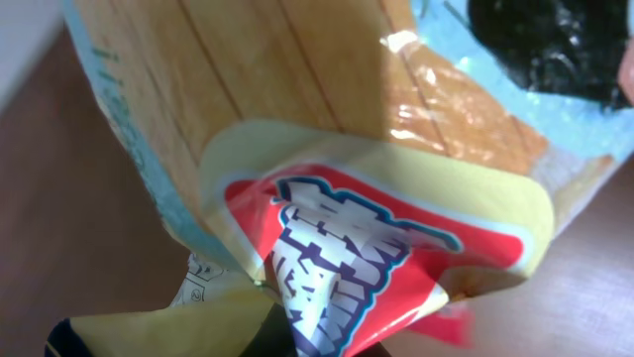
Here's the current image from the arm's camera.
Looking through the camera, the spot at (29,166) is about 30.5 centimeters away.
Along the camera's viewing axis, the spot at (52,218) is 29.0 centimeters out.
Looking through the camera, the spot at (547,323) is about 22.5 centimeters away.
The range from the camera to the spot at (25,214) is 29.4 centimeters.
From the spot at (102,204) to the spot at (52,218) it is 4.9 centimeters.
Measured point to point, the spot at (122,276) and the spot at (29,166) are 14.9 centimeters apart.
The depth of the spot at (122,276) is 27.1 centimeters.
